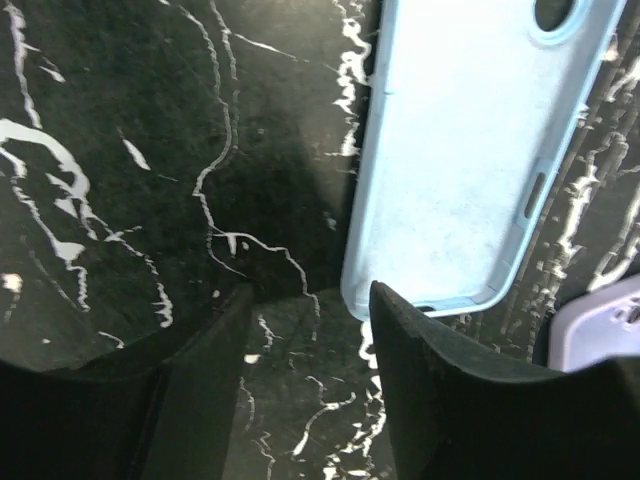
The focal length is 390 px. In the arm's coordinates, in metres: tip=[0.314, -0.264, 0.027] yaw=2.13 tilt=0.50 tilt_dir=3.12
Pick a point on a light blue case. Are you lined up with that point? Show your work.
Light blue case: pixel (481, 92)
Spot straight below the gripper: (302, 281)
Offset right in the image ≈ 0.061 m
Offset up in the image ≈ 0.071 m
Image right, in the arm's axes = (cos(yaw), sin(yaw)) = (cos(2.13), sin(2.13)) = (-0.531, 0.848)
Image up, in the arm's axes = (-sin(yaw), cos(yaw)) = (-0.848, -0.531)
Move = offset right · image right + offset up · image up = 0.061 · (-0.531, 0.848) + 0.071 · (-0.848, -0.531) = (-0.093, 0.014) m
Target = tip + move = (0.314, -0.264) + (-0.093, 0.014) = (0.221, -0.250) m
Length of the move = √((-0.093)² + 0.014²) = 0.094 m
Lined up (within 0.02 m)? 0.094 ≥ 0.02, so no
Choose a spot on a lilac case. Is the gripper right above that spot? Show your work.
Lilac case: pixel (596, 327)
Spot straight below the gripper: (302, 281)
Offset right in the image ≈ 0.173 m
Offset up in the image ≈ -0.057 m
Image right, in the arm's axes = (cos(yaw), sin(yaw)) = (cos(2.13), sin(2.13)) = (-0.531, 0.848)
Image up, in the arm's axes = (-sin(yaw), cos(yaw)) = (-0.848, -0.531)
Move = offset right · image right + offset up · image up = 0.173 · (-0.531, 0.848) + (-0.057) · (-0.848, -0.531) = (-0.044, 0.177) m
Target = tip + move = (0.314, -0.264) + (-0.044, 0.177) = (0.270, -0.087) m
Length of the move = √((-0.044)² + 0.177²) = 0.182 m
Lined up (within 0.02 m)? 0.182 ≥ 0.02, so no
